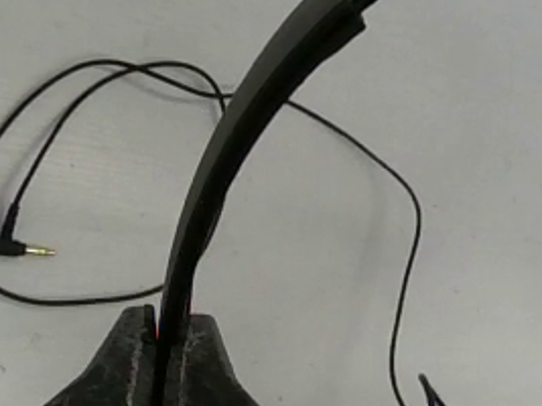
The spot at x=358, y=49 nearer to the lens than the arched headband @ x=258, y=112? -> No.
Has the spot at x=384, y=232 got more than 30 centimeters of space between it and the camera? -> Yes.
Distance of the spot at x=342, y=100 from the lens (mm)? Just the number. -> 460
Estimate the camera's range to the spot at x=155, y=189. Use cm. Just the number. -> 38.6
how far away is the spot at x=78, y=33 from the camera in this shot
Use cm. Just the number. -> 36.3
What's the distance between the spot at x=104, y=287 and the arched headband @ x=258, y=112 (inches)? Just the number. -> 10.8
